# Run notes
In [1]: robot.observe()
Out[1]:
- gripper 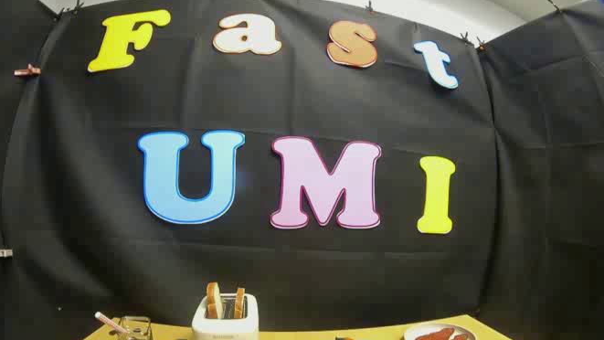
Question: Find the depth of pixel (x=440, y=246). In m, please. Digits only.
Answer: 0.991

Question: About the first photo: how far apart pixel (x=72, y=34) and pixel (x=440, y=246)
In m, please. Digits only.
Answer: 1.712

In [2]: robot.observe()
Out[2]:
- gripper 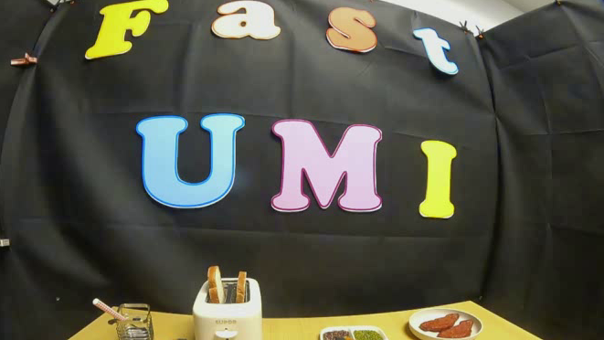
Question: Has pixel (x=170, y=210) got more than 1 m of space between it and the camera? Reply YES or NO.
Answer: NO

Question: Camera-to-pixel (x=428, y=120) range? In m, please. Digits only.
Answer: 1.061

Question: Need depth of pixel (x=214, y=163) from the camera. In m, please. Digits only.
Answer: 0.826

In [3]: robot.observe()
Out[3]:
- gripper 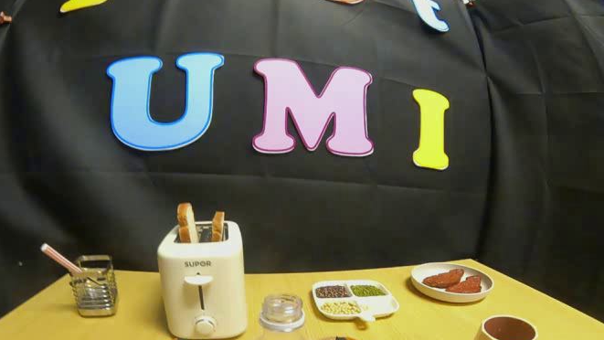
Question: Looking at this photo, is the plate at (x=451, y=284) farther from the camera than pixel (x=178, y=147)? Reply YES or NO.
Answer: NO

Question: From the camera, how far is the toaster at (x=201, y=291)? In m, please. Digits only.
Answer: 0.342

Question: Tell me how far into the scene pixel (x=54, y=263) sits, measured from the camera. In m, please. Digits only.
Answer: 0.569

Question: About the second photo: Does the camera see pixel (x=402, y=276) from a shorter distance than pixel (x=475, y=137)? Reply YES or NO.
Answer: YES

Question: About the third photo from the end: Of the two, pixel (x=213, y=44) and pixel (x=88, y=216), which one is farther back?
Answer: pixel (x=213, y=44)

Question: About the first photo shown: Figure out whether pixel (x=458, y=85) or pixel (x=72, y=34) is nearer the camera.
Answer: pixel (x=72, y=34)

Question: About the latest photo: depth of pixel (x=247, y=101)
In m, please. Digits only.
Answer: 0.766

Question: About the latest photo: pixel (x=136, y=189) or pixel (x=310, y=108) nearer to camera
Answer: pixel (x=136, y=189)

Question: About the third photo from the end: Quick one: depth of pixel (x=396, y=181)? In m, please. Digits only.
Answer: 0.986

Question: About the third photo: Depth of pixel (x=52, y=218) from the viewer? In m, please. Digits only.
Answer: 0.583

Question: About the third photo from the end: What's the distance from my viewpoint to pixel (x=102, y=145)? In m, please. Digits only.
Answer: 0.779

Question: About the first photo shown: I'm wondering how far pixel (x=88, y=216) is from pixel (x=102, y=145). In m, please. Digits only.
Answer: 0.257

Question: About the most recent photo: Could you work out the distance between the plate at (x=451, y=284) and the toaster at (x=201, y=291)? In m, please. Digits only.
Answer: 0.531

